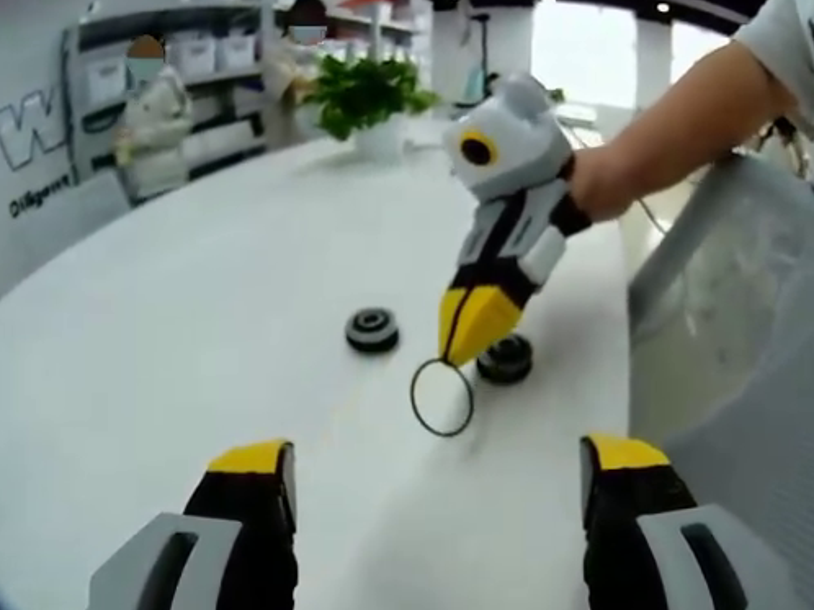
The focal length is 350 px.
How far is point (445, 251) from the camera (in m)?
0.41
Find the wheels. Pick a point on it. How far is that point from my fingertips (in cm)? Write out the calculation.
Where the fingertips would meet: pixel (443, 445), depth ≈ 11.6 cm
Wheels: pixel (373, 327), depth ≈ 26.3 cm
Forward = object depth - fingertip depth = 26.3 - 11.6 = 14.7 cm
Right of the fingertips ≈ -5.0 cm
Down from the fingertips ≈ -2.4 cm
Distance = √(forward² + right² + down²) = √(14.7² + (-5.0)² + (-2.4)²) = 15.7 cm
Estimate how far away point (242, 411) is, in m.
0.21
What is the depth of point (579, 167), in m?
0.23
